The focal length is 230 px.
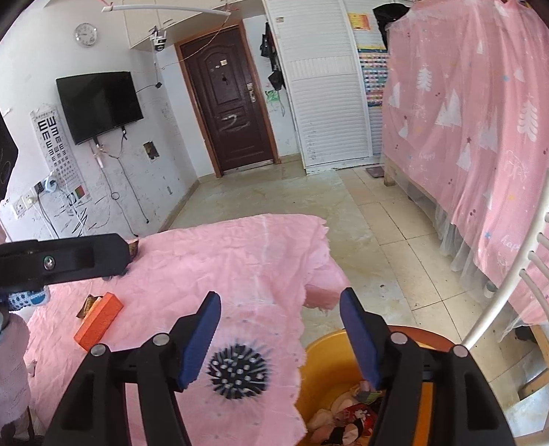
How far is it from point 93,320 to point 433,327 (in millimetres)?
1157

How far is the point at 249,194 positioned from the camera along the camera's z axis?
235.5cm

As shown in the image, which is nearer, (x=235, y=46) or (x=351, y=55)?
(x=351, y=55)

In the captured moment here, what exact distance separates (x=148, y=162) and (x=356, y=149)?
7.130 feet

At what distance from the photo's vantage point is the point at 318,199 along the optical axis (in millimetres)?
1938

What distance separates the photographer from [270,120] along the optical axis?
2.69m

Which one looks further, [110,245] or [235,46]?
[235,46]

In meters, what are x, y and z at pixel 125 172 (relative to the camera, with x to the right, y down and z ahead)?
(-1.264, -0.447, 1.606)

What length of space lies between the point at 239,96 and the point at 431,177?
2.40m

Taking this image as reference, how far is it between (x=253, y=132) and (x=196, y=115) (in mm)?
801

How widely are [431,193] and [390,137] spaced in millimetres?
620

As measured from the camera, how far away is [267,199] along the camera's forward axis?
215.3 cm

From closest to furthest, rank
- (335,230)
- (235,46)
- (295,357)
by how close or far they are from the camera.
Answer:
(295,357)
(335,230)
(235,46)

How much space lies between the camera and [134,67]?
1657 millimetres

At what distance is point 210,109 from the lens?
2.63m

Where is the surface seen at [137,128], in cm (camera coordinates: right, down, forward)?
(-133.6, -94.6, 179.0)

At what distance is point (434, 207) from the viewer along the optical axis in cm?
118.7

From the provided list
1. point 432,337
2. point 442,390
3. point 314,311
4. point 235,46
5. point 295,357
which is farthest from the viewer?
point 235,46

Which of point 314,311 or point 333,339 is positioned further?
point 314,311

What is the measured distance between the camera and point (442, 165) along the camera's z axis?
3.300 feet

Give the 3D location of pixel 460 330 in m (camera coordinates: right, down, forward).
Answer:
(0.846, 0.473, 0.682)

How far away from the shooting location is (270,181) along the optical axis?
251.8 centimetres

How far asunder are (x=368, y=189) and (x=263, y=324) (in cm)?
194.3
